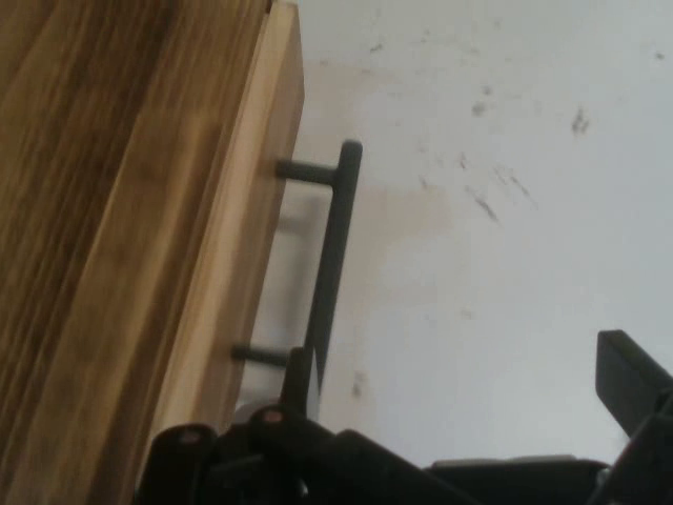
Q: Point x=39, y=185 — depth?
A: Its depth is about 13.1 in.
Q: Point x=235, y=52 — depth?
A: Its depth is about 14.6 in.
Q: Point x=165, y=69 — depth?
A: Its depth is about 14.2 in.
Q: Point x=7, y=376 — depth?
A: Its depth is about 11.6 in.
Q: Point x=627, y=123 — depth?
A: Its depth is about 20.3 in.
